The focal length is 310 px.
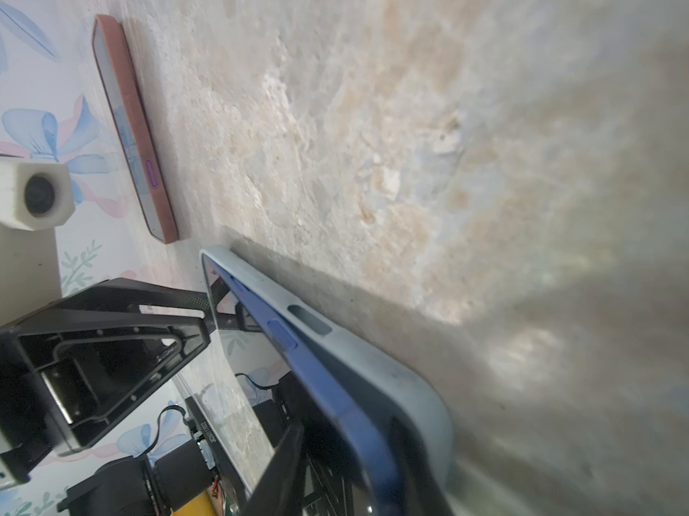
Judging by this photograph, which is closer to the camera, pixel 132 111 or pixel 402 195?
pixel 402 195

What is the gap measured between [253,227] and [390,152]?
86 millimetres

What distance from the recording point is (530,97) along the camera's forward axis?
49 millimetres

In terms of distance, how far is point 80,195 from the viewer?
1.735 feet

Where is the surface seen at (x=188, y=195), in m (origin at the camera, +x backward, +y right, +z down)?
(-0.204, -0.100, -0.037)

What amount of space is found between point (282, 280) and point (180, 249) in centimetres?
17.3

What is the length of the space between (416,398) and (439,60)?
0.229 ft

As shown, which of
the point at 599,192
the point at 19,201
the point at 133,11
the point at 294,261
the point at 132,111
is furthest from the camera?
the point at 132,111

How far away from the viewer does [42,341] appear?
0.478 feet

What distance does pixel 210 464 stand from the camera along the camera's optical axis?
412mm

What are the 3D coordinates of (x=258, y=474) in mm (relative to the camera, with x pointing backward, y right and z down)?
(-271, -75, 177)

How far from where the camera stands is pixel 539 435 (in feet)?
0.204

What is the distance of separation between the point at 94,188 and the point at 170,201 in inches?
16.46

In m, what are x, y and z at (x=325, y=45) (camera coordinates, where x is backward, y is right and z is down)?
(-0.079, -0.005, -0.049)

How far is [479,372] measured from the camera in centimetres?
6.9

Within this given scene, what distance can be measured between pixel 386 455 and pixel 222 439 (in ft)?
1.221

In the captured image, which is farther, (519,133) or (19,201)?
(19,201)

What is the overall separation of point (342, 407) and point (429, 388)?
2.3cm

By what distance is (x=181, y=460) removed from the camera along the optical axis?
39.3cm

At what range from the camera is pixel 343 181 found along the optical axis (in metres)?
0.087

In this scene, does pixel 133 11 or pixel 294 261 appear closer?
pixel 294 261

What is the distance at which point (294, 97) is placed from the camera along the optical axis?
94 millimetres

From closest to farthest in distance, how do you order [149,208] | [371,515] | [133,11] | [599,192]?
[599,192]
[371,515]
[133,11]
[149,208]
